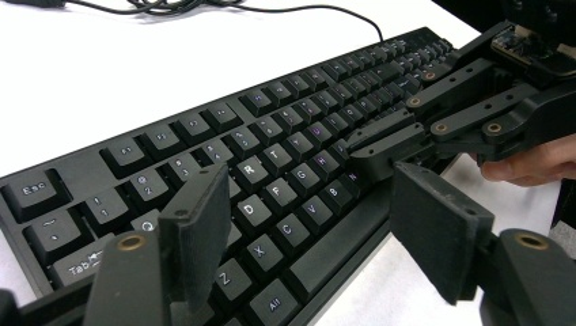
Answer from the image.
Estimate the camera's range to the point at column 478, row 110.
approx. 15.2 centimetres
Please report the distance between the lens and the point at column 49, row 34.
approx. 20.2 centimetres
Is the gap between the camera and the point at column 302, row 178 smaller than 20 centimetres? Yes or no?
yes
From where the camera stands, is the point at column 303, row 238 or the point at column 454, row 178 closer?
the point at column 303, row 238
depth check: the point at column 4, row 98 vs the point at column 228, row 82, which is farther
the point at column 228, row 82
